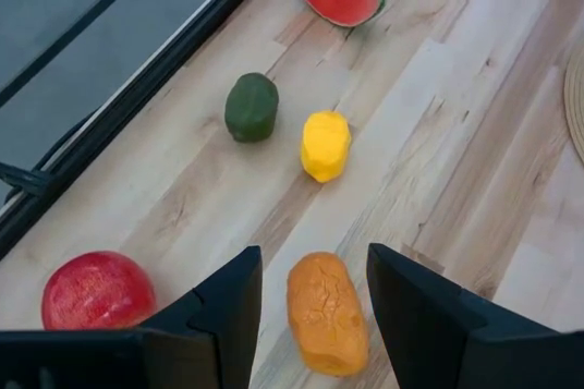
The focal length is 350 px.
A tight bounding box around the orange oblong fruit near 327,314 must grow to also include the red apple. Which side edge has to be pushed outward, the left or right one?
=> left
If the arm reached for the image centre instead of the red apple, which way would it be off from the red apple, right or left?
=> right
